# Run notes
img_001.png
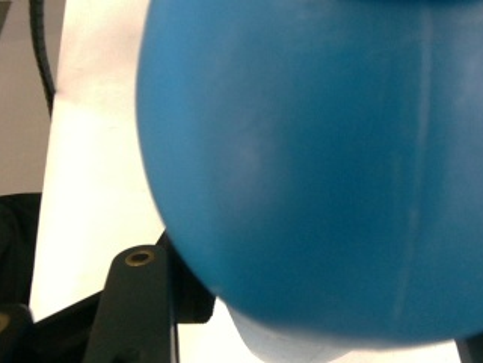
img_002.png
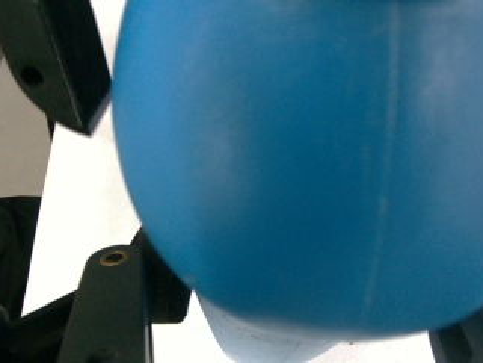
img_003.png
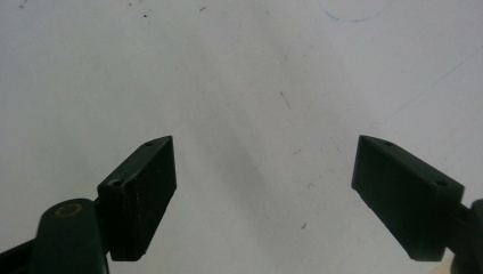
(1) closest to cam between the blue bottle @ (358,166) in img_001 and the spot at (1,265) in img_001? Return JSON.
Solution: {"estimate": "blue bottle @ (358,166) in img_001"}
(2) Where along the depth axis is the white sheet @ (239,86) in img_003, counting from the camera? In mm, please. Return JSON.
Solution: {"estimate_mm": 182}
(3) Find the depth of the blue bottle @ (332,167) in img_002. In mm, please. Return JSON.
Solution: {"estimate_mm": 46}
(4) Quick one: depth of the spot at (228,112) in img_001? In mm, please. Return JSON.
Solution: {"estimate_mm": 49}
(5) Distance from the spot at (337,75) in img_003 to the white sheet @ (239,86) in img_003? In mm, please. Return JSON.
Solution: {"estimate_mm": 76}
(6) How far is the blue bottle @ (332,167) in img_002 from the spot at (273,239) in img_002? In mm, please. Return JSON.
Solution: {"estimate_mm": 15}
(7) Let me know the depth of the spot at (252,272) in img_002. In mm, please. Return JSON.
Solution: {"estimate_mm": 55}
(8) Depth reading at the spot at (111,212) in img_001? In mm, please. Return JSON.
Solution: {"estimate_mm": 296}
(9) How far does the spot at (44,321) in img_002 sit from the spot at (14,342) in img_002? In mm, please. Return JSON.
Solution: {"estimate_mm": 6}
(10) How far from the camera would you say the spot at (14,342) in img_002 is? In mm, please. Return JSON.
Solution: {"estimate_mm": 67}
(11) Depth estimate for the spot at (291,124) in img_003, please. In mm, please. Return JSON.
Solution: {"estimate_mm": 186}
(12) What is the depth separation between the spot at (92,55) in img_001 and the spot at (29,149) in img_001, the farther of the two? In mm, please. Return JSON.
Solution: {"estimate_mm": 641}
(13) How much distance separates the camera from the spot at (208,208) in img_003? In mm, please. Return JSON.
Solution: {"estimate_mm": 181}
